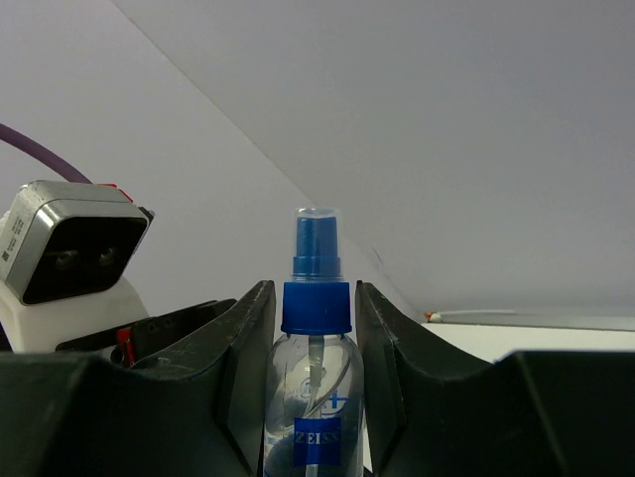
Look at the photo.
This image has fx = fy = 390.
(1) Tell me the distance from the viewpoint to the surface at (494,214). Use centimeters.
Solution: 51.9cm.
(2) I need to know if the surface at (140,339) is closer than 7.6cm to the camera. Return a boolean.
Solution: False
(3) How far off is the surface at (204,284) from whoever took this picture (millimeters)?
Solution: 635mm.
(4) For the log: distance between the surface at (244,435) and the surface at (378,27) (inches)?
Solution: 16.6in.
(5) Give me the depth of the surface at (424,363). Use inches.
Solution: 2.8in.
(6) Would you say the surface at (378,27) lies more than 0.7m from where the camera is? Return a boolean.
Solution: False
